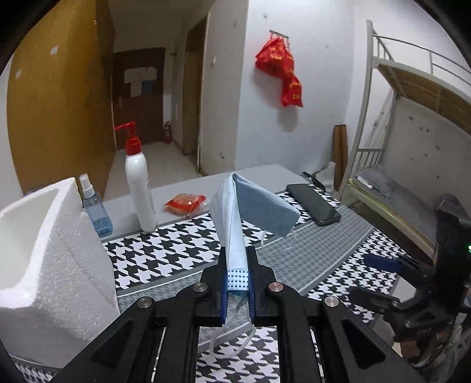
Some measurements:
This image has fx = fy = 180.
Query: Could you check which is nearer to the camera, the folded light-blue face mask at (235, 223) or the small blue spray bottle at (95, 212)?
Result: The folded light-blue face mask sits closer.
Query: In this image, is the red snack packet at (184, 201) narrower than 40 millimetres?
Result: no
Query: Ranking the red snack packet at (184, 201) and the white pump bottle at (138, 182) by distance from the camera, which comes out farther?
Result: I think the red snack packet.
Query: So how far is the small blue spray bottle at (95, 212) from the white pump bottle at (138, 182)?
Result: Just about 119 millimetres.
